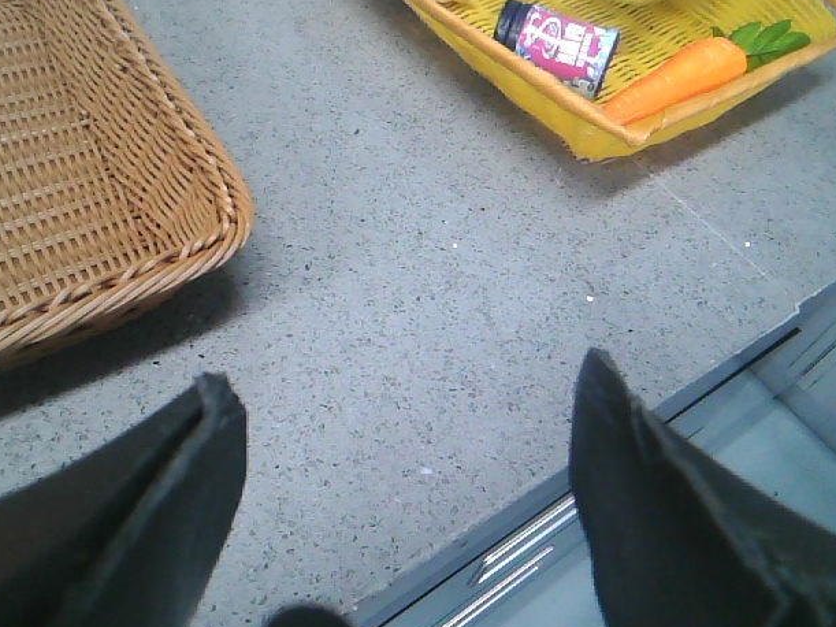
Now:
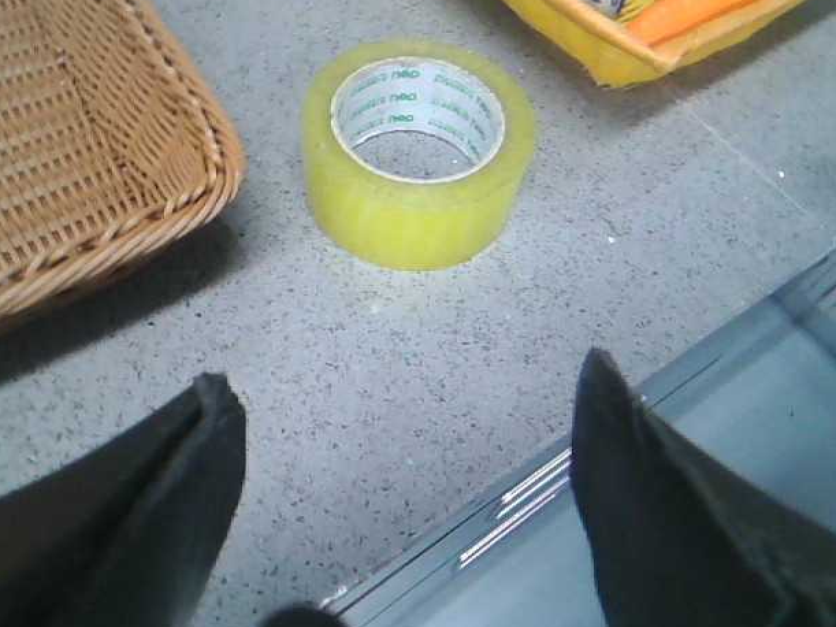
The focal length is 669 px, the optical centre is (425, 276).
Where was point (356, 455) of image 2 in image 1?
[346, 492]
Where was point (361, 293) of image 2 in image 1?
[356, 340]
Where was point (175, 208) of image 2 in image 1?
[190, 253]
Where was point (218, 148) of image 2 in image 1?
[231, 201]
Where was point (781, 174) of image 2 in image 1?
[747, 244]
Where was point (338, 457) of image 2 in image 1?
[329, 494]
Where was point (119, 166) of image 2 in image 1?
[135, 218]
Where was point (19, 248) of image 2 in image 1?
[37, 289]
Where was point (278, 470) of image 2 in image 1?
[270, 504]
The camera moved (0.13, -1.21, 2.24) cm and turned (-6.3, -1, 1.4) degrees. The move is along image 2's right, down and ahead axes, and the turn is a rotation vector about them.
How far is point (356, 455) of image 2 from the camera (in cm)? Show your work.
In image 1: (346, 492)
Lens distortion: small
Corrected for the turn = (346, 492) rotated by (6.3, 1, -1.4) degrees = (364, 415)
Disparity in y = 415 - 455 = -40 px
Pixels from centre = 415 - 276 = 139 px
Depth = (focal length × move down - pixels from centre × move ahead) / disparity = (669 × (-1.21) - 139 × 2.24) / (-40) = (-809.49 - 311.36) / (-40) = -1120.85 / (-40) = 28.0 cm
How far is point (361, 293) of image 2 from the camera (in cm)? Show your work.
In image 1: (356, 340)
Lens distortion: small
Corrected for the turn = (356, 340) rotated by (6.3, 1, -1.4) degrees = (369, 268)
Disparity in y = 268 - 293 = -25 px
Pixels from centre = 268 - 276 = -8 px
Depth = (focal length × move down - pixels from centre × move ahead) / disparity = (669 × (-1.21) - (-8) × 2.24) / (-25) = (-809.49 - (-17.92)) / (-25) = -791.57 / (-25) = 31.7 cm
